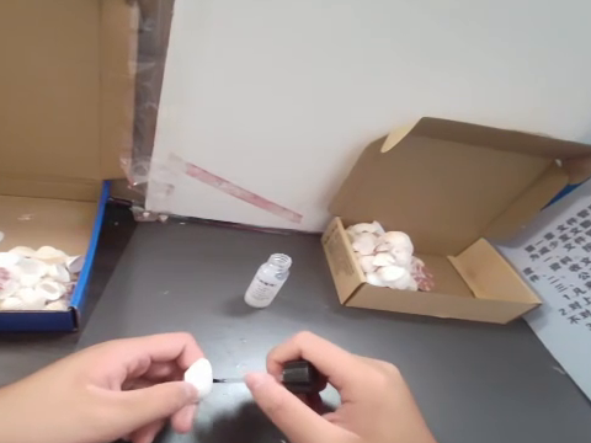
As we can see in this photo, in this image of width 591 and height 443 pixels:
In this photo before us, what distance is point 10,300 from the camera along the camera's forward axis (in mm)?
219

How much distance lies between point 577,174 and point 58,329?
1.506ft

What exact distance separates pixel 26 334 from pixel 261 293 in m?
0.18

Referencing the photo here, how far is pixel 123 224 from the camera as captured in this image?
373 millimetres

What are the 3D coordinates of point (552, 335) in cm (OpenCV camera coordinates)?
(23.2, 14.2, 39.7)

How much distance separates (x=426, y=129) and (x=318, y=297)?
203 millimetres

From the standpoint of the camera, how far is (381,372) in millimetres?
196

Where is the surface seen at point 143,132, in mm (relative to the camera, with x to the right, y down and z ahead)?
(-132, -102, 327)

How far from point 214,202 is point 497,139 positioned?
250 millimetres

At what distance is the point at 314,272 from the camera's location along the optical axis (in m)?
0.40

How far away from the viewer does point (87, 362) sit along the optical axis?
0.17 metres

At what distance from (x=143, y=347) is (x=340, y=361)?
10.3 cm

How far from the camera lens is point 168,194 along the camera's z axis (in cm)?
36.6

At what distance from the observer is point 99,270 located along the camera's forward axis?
304mm

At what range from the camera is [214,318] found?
303mm

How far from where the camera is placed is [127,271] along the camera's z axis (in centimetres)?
31.3

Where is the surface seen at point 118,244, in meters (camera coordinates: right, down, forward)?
(-0.166, 0.028, 0.340)

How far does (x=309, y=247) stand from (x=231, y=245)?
8.9 cm
